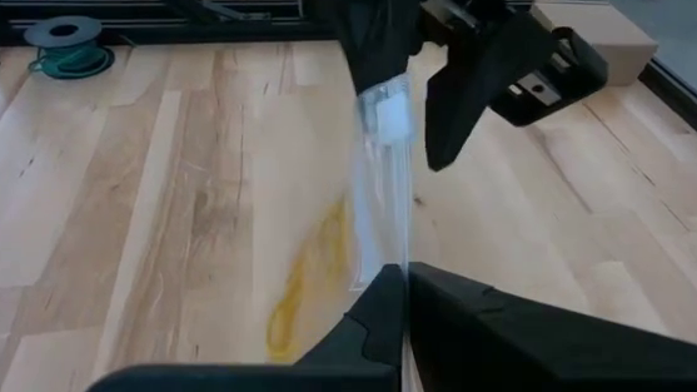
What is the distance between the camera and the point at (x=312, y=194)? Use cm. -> around 32.3 centimeters
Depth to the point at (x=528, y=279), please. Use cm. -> around 27.7 centimeters
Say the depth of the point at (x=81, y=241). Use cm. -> around 28.5 centimeters
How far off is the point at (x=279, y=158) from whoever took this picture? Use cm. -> around 35.0 centimeters
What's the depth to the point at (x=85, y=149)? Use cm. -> around 34.7 centimeters
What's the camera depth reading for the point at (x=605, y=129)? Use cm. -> around 40.2 centimeters
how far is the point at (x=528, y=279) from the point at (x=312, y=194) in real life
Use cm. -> around 17.2 centimeters
